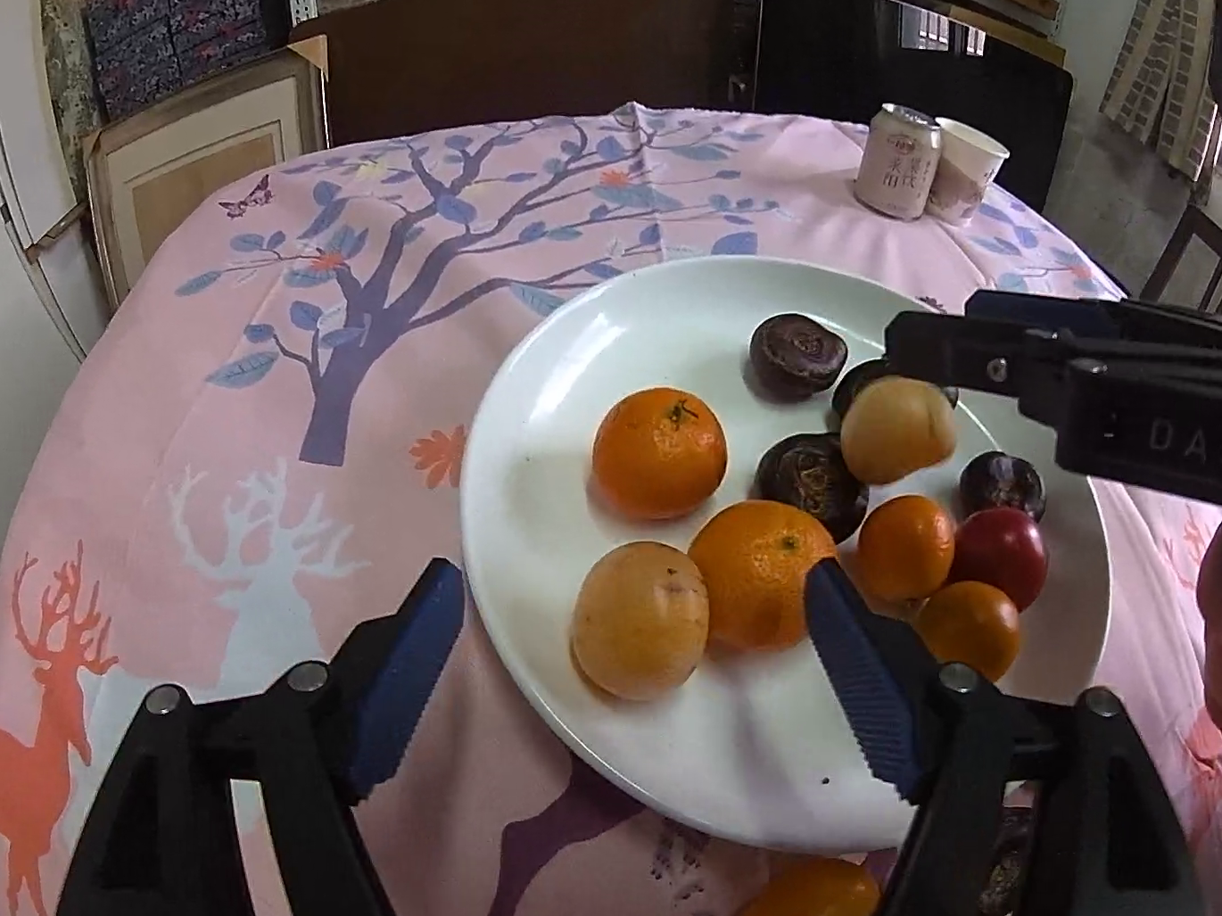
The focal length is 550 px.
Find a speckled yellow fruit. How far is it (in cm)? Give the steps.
Pixel: (642, 606)
Edges: (575, 611), (707, 630)
Size in pixels = sqrt((707 - 575)**2 + (630 - 611)**2) = 133 px
True size ~ 3.5 cm
Distance from the camera = focal length * true size / size in pixels = 550 * 3.5 / 133 = 14.5 cm
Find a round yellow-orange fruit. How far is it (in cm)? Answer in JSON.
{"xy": [756, 549], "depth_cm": 14.4}
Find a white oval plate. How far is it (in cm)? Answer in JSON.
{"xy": [752, 755], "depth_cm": 13.8}
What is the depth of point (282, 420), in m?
0.222
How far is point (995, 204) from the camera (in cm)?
44.0
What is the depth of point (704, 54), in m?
0.934
